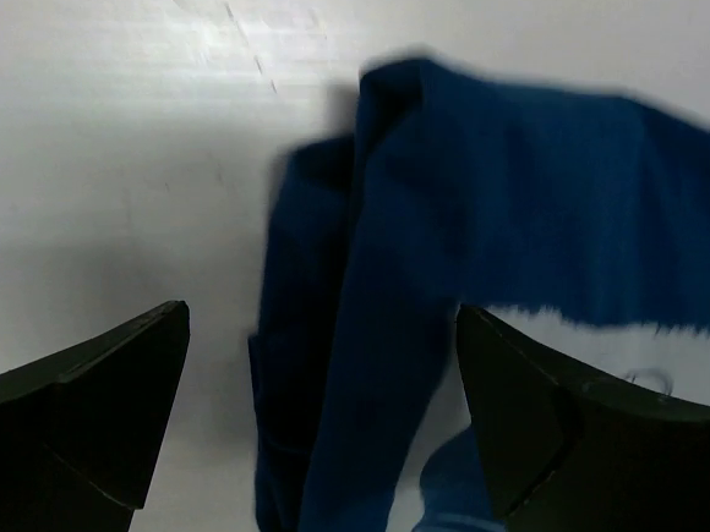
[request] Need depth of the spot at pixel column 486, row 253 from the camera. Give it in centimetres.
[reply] I'd say 15.6 centimetres.
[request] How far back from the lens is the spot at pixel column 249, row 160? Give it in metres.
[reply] Close to 0.170 metres.
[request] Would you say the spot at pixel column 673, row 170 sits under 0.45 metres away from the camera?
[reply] Yes.
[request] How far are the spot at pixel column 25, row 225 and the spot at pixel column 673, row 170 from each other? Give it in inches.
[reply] That's roughly 9.4 inches.
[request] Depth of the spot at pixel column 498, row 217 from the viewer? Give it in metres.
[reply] 0.156 metres from the camera.
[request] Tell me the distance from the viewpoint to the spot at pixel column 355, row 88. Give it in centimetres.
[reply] That's 17.3 centimetres.
